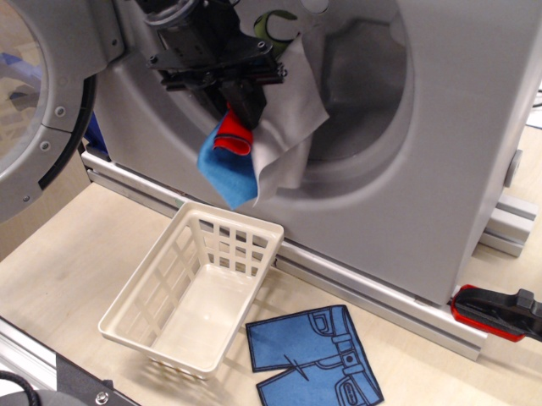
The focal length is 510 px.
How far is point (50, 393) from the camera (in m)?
0.26
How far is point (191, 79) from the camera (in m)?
0.37
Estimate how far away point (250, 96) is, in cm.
36.1
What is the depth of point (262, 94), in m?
0.39
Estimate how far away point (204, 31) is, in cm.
32.4
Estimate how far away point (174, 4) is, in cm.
30.5
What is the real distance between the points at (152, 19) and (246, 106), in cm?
8.8
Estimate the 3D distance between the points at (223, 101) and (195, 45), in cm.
6.7
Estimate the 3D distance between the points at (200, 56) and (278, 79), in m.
0.05
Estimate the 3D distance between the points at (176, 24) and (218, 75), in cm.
6.3
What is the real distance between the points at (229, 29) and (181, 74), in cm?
5.5
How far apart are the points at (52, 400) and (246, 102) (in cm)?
21.9
